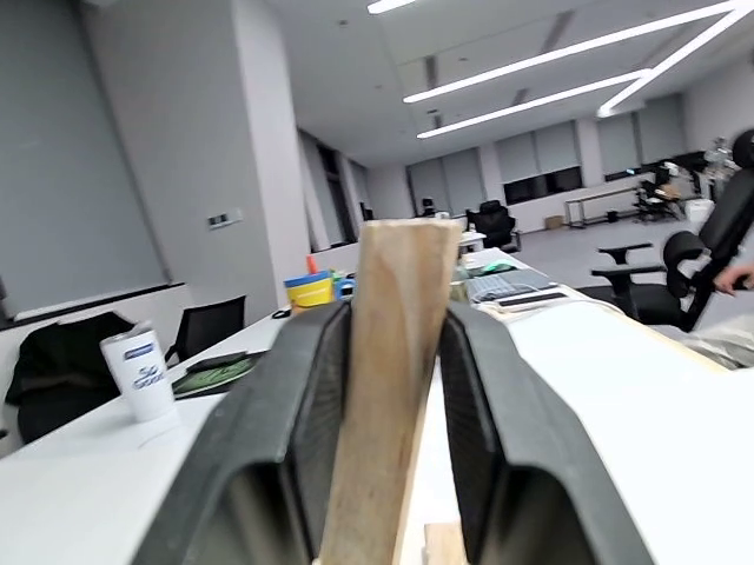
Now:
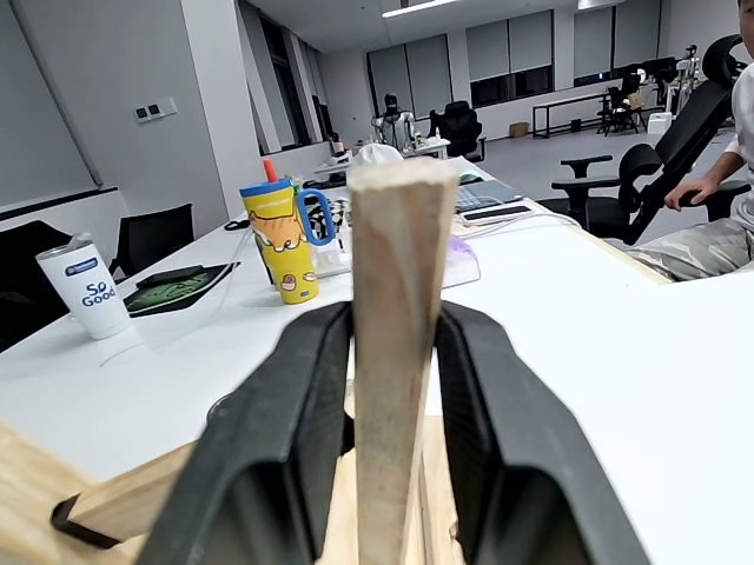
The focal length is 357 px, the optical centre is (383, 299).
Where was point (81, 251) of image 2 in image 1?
[141, 337]
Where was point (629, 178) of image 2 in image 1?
[673, 263]
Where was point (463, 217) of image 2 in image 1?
[497, 303]
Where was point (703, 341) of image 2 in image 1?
out of view
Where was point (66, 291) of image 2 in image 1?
[121, 374]
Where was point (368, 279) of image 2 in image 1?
moved
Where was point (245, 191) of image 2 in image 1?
[288, 282]
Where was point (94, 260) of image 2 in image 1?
[151, 346]
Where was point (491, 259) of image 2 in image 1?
[528, 345]
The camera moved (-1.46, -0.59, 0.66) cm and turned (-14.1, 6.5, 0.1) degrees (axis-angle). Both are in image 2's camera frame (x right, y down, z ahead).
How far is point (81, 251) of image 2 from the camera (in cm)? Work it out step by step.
Match in image 1: (141, 337)
Lens distortion: small
Corrected for the turn = (141, 337) rotated by (14.1, -6.5, -0.1) degrees = (75, 249)
Parallax in x = 75 - 81 = -6 px, too small to triangulate
Estimated depth ≈ 61.6 cm
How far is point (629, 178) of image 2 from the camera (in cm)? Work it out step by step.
Match in image 1: (673, 263)
Lens distortion: small
Corrected for the turn = (673, 263) rotated by (14.1, -6.5, -0.1) degrees = (624, 176)
Parallax in x = 624 - 629 = -5 px, too small to triangulate
Estimated depth ≈ 143.6 cm
